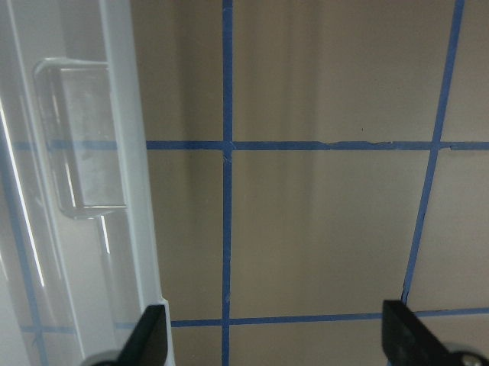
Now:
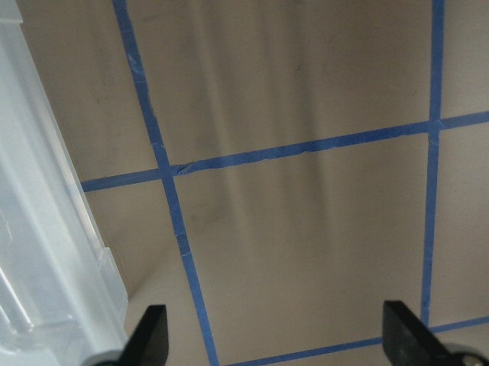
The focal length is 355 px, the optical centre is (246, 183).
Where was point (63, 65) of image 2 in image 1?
out of view
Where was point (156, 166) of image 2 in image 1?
out of view
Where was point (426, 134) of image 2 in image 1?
[221, 151]
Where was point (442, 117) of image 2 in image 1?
[233, 140]
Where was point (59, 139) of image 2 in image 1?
out of view
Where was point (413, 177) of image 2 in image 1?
[211, 185]
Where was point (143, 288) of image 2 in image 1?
out of view
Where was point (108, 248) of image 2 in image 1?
out of view
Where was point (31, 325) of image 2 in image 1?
out of view
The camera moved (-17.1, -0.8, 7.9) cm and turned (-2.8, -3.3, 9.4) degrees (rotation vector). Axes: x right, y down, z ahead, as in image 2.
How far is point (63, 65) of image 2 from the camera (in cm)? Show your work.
Match in image 1: out of view, so can't triangulate
Depth ≈ 26.8 cm
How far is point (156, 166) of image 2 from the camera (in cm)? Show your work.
Match in image 1: out of view, so can't triangulate
Depth ≈ 30.4 cm
